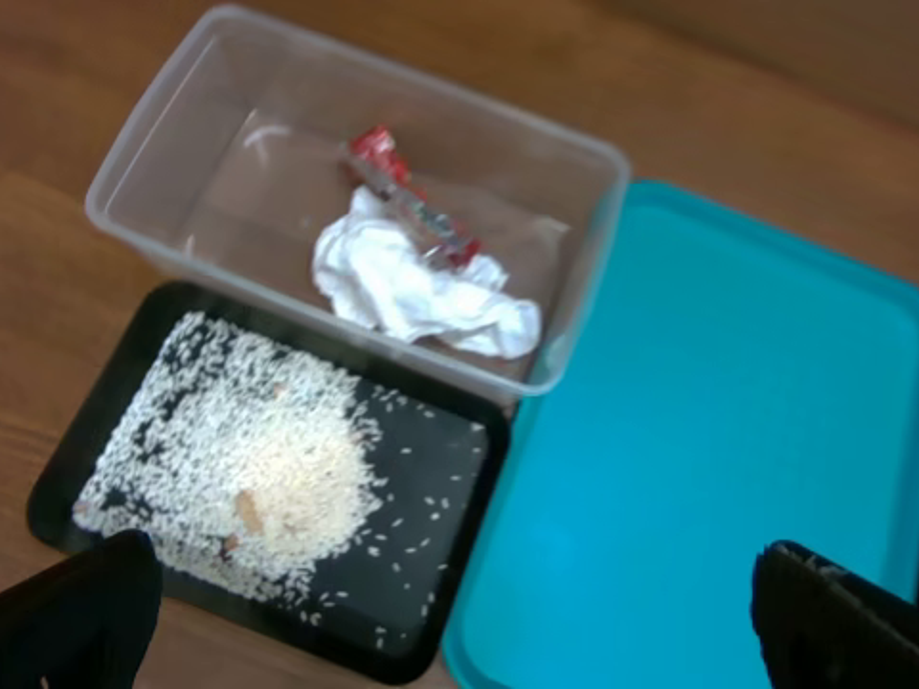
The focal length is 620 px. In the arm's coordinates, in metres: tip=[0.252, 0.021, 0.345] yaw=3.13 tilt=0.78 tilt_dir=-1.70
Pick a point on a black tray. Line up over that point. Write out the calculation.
Black tray: pixel (433, 423)
Where the gripper would land: (400, 552)
Error right in the picture ≈ 0.021 m
Error up in the picture ≈ 0.089 m
Picture right, in the arm's axes = (cos(yaw), sin(yaw)) = (cos(3.13), sin(3.13)) = (-1.000, 0.012)
Picture up, in the arm's axes = (-sin(yaw), cos(yaw)) = (-0.012, -1.000)
Move = error right * picture right + error up * picture up = 0.021 * (-1.000, 0.012) + 0.089 * (-0.012, -1.000) = (-0.022, -0.089) m
Target = tip + move = (0.252, 0.021) + (-0.022, -0.089) = (0.230, -0.068) m
Length of the move = sqrt((-0.022)^2 + (-0.089)^2) = 0.092 m
Lined up already (within 0.02 m)? 0.092 >= 0.02, so no
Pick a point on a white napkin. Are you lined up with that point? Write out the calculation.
White napkin: pixel (408, 299)
Where the gripper would land: (400, 552)
Error right in the picture ≈ -0.002 m
Error up in the picture ≈ 0.166 m
Picture right, in the arm's axes = (cos(yaw), sin(yaw)) = (cos(3.13), sin(3.13)) = (-1.000, 0.012)
Picture up, in the arm's axes = (-sin(yaw), cos(yaw)) = (-0.012, -1.000)
Move = error right * picture right + error up * picture up = -0.002 * (-1.000, 0.012) + 0.166 * (-0.012, -1.000) = (0.000, -0.166) m
Target = tip + move = (0.252, 0.021) + (0.000, -0.166) = (0.252, -0.145) m
Length of the move = sqrt(0.000^2 + (-0.166)^2) = 0.166 m
Lined up (within 0.02 m)? 0.166 >= 0.02, so no
